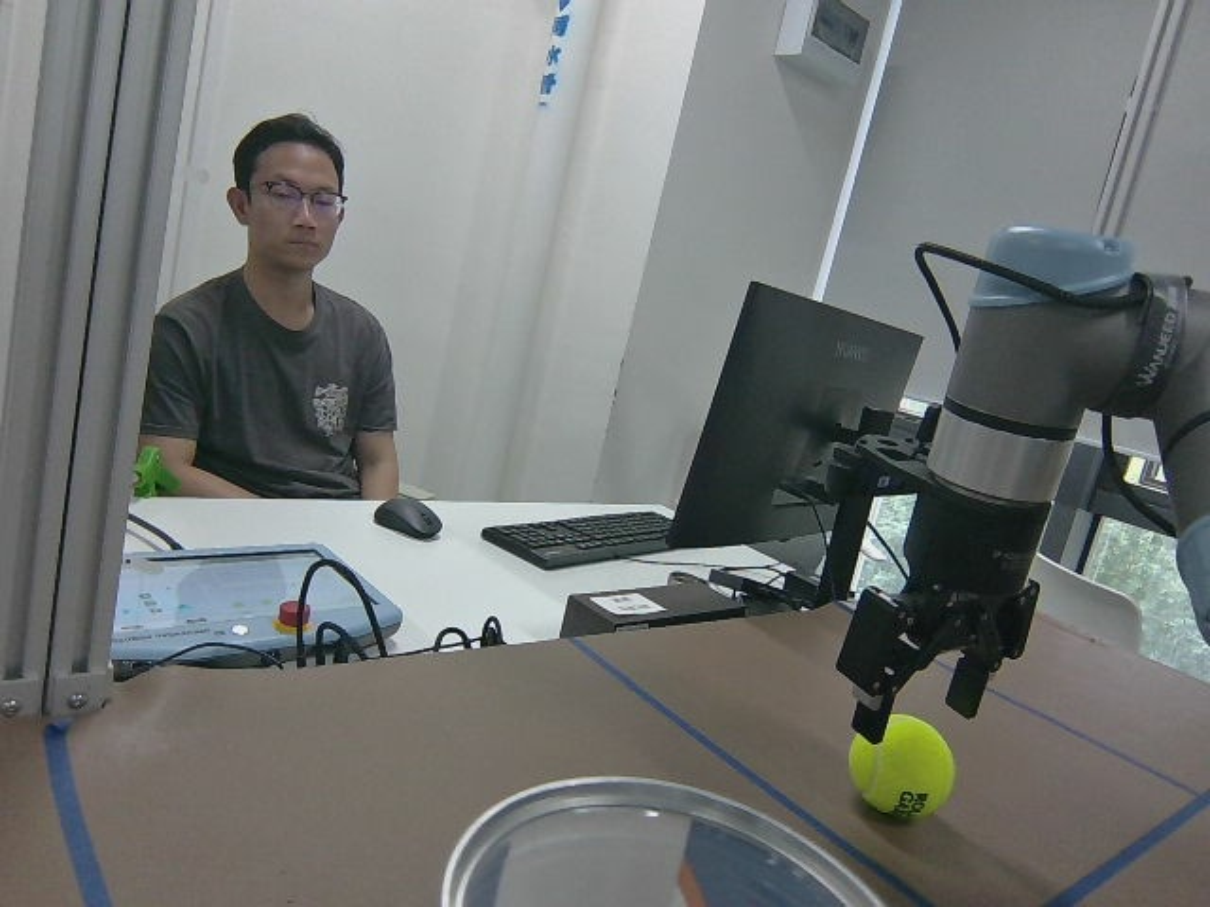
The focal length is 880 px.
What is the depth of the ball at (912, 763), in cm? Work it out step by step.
True span ≈ 6.6 cm
Opposite edges: (860, 792), (947, 745)
Span in the image = √((947 - 860)² + (792 - 745)²) = 99 px
Distance = focal length × true span / span in the image = 880 × 6.6 / 99 = 58.7 cm
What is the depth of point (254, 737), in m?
0.524
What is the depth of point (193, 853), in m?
0.421
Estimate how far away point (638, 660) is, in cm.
76.1
